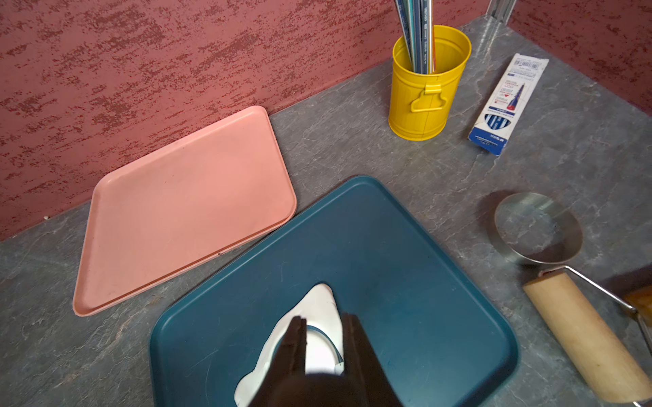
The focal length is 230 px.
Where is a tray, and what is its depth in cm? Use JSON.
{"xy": [200, 197], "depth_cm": 40.9}
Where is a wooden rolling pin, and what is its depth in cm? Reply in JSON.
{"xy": [582, 340], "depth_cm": 20.4}
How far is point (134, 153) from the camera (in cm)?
46.2
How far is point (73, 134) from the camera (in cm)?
39.6
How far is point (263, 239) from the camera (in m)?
0.349
